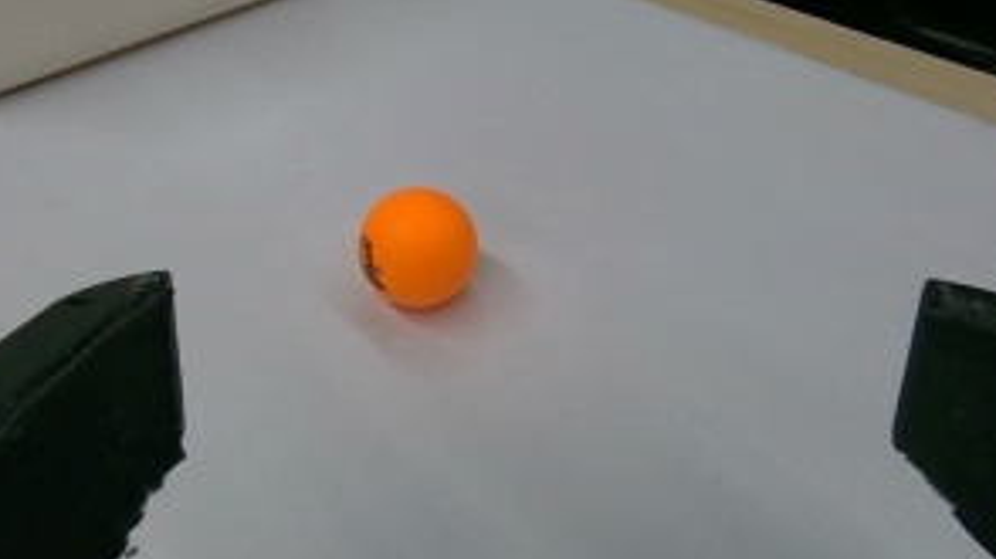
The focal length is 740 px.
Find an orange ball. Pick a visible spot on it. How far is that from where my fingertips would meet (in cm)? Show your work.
Where the fingertips would meet: pixel (521, 283), depth ≈ 11.2 cm
Orange ball: pixel (418, 232), depth ≈ 23.1 cm
Forward = object depth − fingertip depth = 23.1 − 11.2 = 11.9 cm
Right of the fingertips ≈ -2.3 cm
Down from the fingertips ≈ -0.9 cm
Total distance = √(forward² + right² + down²) = √(11.9² + (-2.3)² + (-0.9)²) = 12.2 cm
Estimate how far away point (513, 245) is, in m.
0.28
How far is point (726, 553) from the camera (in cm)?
18.9
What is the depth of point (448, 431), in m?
0.22
